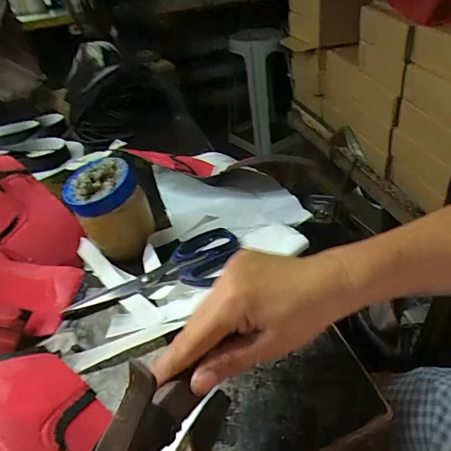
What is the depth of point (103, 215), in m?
0.417
